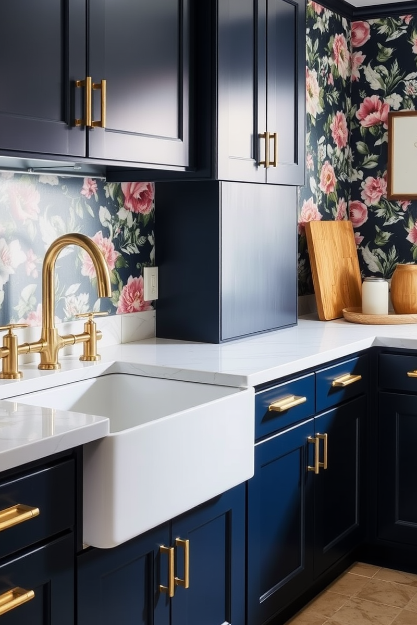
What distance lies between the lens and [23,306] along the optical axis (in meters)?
2.43

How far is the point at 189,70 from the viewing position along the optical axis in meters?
2.59

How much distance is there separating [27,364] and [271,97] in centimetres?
127

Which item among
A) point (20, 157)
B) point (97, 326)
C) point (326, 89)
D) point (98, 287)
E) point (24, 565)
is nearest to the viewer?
point (24, 565)

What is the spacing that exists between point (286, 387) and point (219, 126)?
33.0 inches

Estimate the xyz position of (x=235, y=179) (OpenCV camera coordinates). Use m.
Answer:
(0.09, -0.43, 2.74)

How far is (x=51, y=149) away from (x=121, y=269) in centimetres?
87

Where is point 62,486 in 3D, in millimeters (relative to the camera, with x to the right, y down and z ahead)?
(-297, 353, 1718)

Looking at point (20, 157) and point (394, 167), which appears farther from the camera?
point (394, 167)

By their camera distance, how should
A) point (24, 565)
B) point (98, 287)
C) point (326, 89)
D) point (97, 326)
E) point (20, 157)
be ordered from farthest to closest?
point (326, 89) → point (97, 326) → point (98, 287) → point (20, 157) → point (24, 565)

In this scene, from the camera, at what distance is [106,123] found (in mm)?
2202

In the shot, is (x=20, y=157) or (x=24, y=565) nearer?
(x=24, y=565)

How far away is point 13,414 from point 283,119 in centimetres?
165

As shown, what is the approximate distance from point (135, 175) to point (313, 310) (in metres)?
1.47

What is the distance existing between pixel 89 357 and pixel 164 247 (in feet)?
2.08

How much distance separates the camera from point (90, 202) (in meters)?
2.69

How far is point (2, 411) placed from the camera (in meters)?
1.83

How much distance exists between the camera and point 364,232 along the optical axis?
403cm

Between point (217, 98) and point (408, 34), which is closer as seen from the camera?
point (217, 98)

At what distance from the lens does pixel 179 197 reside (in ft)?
9.49

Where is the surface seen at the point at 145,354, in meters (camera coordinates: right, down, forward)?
(-0.20, 0.13, 2.65)

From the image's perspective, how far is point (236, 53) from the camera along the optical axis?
2705 millimetres

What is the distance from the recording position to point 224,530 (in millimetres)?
2323
